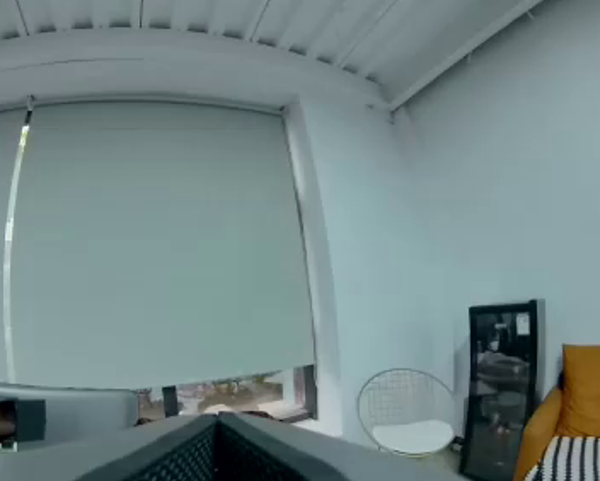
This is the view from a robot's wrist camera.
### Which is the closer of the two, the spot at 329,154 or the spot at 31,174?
the spot at 31,174

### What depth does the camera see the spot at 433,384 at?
approx. 1.630 m

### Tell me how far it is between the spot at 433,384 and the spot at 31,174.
approx. 2.880 m

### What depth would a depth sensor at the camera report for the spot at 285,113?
approx. 1.936 m

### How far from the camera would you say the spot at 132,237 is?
approx. 1.155 m

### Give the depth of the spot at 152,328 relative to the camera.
approx. 1.078 m

